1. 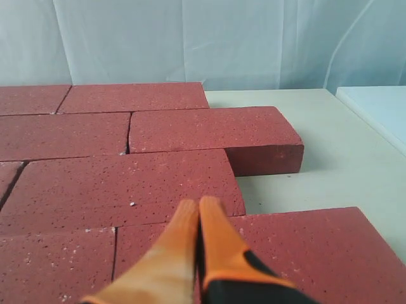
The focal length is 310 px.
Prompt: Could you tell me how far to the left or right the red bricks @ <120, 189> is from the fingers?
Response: 84mm to the left

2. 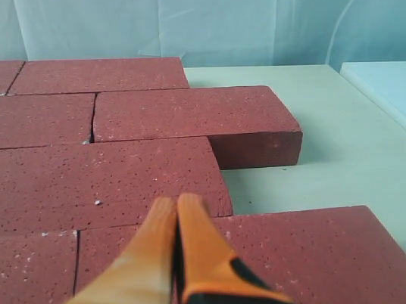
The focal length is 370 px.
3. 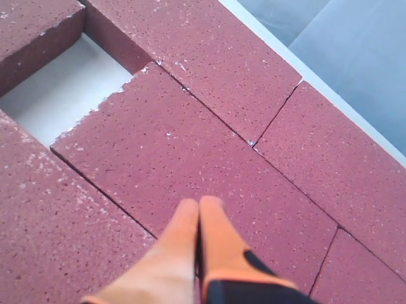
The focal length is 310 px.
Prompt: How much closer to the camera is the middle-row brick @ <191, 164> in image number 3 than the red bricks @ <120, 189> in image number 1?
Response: 64mm

